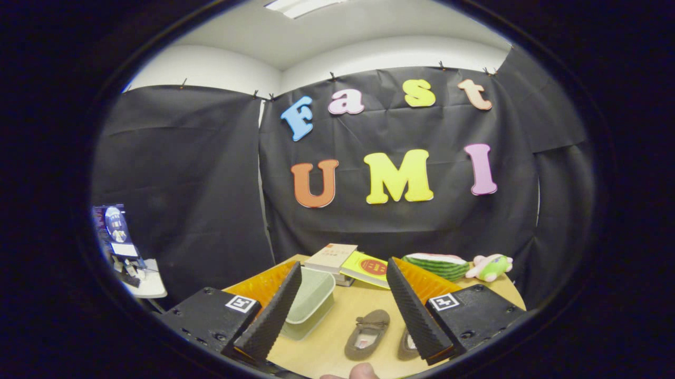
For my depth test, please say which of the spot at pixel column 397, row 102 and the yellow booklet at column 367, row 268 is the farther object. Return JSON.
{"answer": "spot at pixel column 397, row 102"}
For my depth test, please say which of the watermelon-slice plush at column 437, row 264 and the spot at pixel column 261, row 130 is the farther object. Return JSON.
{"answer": "spot at pixel column 261, row 130"}
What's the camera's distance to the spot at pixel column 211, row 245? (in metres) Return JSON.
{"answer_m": 0.776}
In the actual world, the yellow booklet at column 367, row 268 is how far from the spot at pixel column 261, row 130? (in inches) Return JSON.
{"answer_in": 48.7}
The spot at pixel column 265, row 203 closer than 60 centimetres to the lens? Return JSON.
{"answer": false}
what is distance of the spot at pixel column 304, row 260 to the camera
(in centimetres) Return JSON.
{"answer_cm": 85.5}
